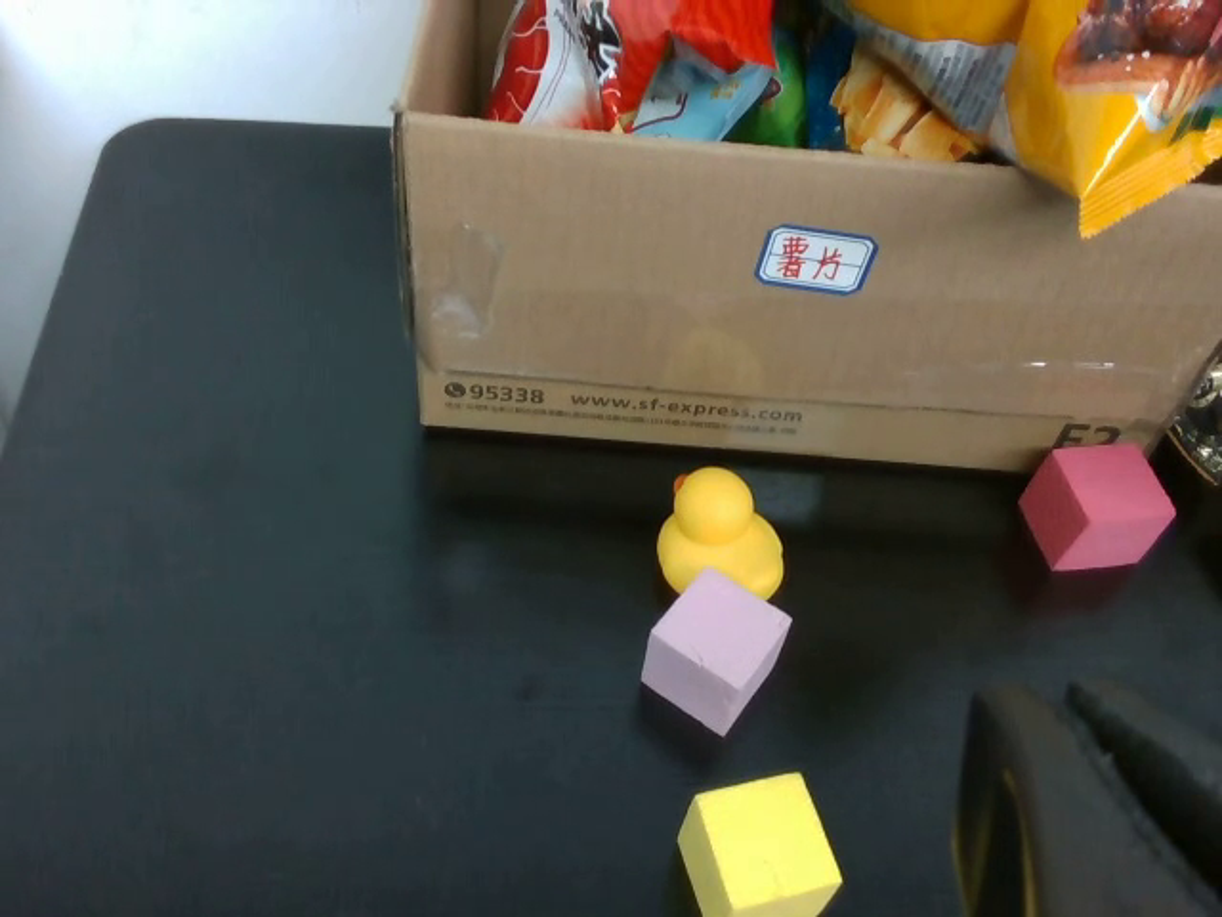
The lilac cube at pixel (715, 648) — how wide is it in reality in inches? 1.6 inches
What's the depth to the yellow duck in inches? 17.2 inches
